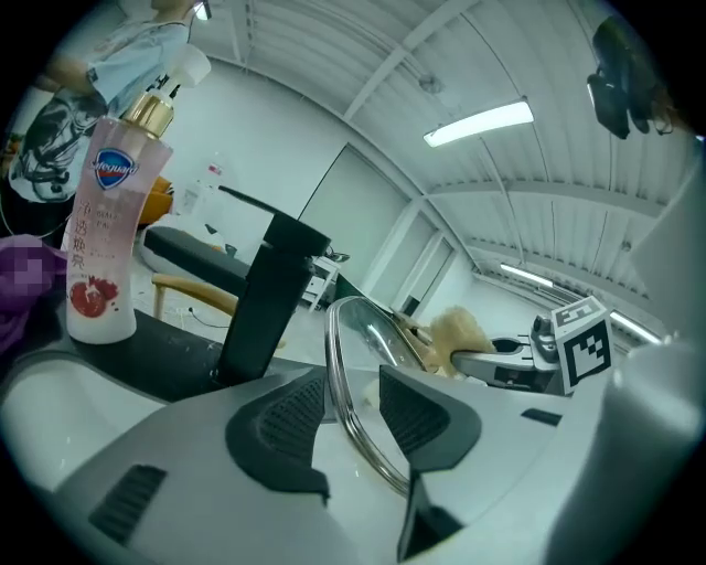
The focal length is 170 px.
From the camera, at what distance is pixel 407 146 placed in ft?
6.657

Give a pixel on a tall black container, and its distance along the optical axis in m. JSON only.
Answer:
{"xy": [264, 297], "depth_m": 0.123}

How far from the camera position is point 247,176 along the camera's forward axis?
5.875 feet

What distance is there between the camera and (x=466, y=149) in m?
1.489

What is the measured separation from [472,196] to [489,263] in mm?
2343

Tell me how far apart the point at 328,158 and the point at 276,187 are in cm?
89.4

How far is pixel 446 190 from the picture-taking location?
232.6cm

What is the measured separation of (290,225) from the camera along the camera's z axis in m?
0.113

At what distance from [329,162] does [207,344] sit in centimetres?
277.8

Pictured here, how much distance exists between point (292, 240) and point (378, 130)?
2992 mm

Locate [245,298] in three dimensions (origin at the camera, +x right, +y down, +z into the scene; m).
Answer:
(-0.086, 0.012, 0.120)

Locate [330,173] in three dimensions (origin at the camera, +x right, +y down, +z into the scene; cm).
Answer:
(-33.9, -170.5, 227.8)

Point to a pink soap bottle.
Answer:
(108, 221)

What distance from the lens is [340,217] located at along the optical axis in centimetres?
258.3

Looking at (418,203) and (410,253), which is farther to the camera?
(410,253)

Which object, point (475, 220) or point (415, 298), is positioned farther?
point (415, 298)

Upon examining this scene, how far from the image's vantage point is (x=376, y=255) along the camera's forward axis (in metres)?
3.086

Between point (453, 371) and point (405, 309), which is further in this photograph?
point (405, 309)

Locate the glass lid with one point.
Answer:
(368, 337)

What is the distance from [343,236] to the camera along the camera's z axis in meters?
2.713
